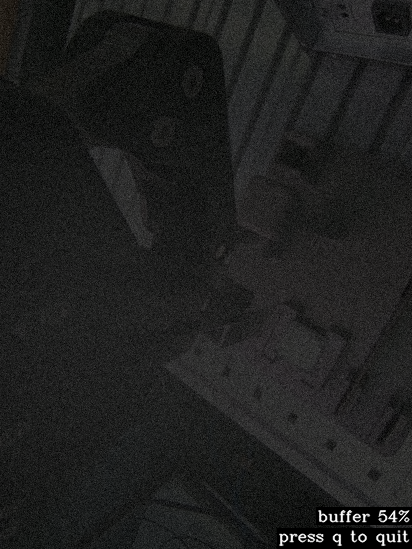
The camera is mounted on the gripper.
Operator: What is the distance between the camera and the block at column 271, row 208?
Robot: 18.9 centimetres.
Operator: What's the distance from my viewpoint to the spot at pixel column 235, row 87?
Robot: 36.0 centimetres.
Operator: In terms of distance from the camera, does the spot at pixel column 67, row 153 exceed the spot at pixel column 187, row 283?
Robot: No.
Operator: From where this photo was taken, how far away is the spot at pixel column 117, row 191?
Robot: 45.4 centimetres.
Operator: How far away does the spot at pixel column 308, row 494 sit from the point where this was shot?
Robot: 119.0 centimetres.
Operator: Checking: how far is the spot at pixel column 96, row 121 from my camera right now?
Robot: 7.3 centimetres.
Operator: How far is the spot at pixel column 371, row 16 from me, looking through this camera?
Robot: 25.7 centimetres.
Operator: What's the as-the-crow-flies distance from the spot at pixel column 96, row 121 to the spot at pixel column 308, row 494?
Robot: 141.1 centimetres.
